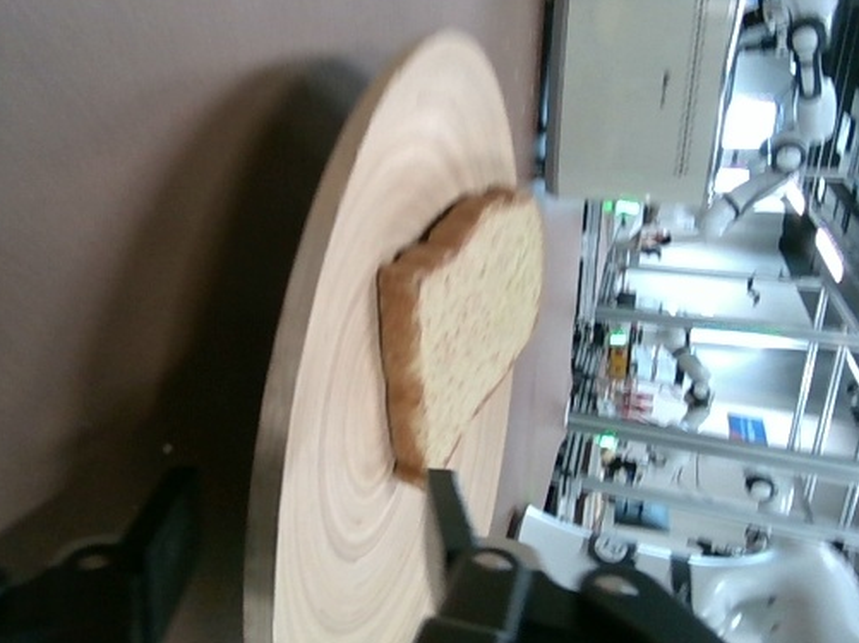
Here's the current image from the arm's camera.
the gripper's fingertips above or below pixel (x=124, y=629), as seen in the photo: above
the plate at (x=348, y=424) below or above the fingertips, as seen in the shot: above
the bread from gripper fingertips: 16.2 cm
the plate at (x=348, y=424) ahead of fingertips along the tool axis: 9.5 cm
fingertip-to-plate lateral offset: 0.8 cm to the right
